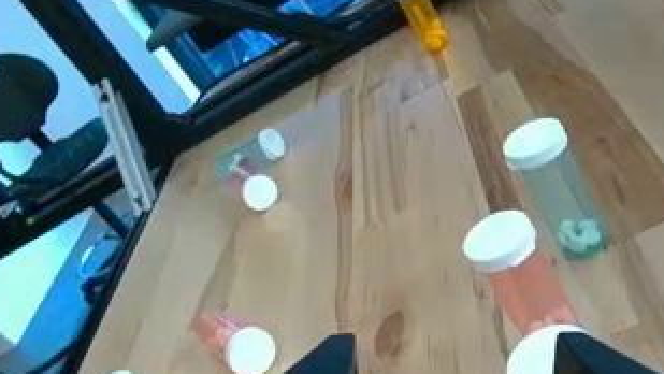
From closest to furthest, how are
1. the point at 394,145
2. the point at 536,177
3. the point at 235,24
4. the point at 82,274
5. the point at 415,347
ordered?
the point at 536,177, the point at 415,347, the point at 394,145, the point at 82,274, the point at 235,24

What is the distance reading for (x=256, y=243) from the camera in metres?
0.499

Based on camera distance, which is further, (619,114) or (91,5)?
(91,5)

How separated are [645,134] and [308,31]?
428 mm

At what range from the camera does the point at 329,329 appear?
0.368m

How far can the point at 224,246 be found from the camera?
529 mm

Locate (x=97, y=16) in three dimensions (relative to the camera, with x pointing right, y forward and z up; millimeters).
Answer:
(-240, 764, 175)

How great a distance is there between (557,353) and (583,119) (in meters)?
0.318

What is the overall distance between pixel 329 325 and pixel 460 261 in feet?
0.258

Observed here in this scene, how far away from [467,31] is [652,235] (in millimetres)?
343

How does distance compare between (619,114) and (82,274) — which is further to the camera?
(82,274)

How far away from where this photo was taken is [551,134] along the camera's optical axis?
0.281 m

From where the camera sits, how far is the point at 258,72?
788 millimetres

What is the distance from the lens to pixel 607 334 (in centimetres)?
26.0

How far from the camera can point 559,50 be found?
0.472 m

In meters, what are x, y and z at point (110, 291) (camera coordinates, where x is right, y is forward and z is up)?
(-0.178, 0.582, -0.086)

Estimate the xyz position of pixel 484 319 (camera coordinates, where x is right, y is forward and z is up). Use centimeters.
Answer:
(6.9, 30.6, -6.0)

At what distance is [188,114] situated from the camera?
80.8 cm

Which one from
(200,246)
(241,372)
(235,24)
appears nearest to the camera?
(241,372)

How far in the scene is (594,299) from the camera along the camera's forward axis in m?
0.277

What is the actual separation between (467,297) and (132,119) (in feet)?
1.748

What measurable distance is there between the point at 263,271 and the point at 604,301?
0.244m

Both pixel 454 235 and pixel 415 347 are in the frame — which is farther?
pixel 454 235
